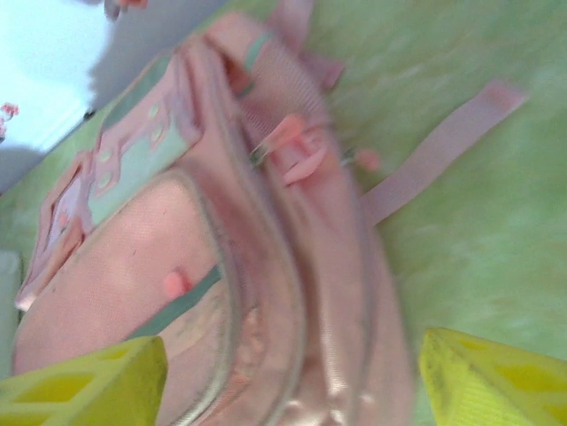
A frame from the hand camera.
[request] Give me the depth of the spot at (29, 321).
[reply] The camera is 27.2 centimetres from the spot at (29, 321).
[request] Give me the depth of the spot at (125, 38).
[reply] The camera is 43.1 centimetres from the spot at (125, 38).
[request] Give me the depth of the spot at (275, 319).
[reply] The camera is 18.9 centimetres from the spot at (275, 319).
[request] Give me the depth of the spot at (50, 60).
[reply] The camera is 43.3 centimetres from the spot at (50, 60).
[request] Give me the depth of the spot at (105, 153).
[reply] The camera is 29.5 centimetres from the spot at (105, 153).
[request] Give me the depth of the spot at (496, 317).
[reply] The camera is 20.9 centimetres from the spot at (496, 317).
